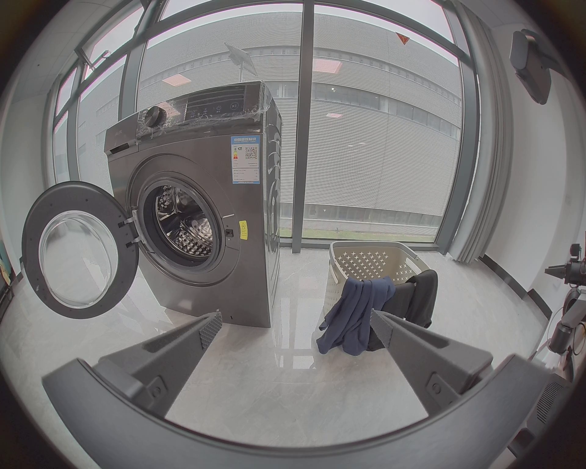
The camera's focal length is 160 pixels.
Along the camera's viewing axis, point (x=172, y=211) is 27 in out.
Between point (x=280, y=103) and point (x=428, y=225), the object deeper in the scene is point (x=428, y=225).
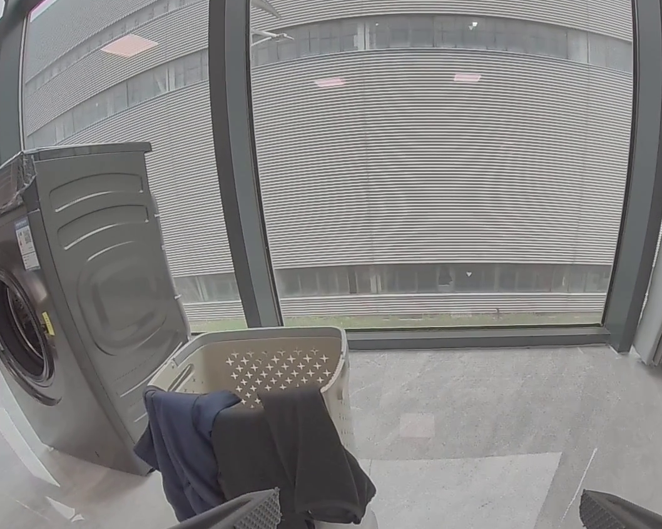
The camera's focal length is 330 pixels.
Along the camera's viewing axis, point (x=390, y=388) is 40 in out.
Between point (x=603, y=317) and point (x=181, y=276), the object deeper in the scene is point (x=181, y=276).
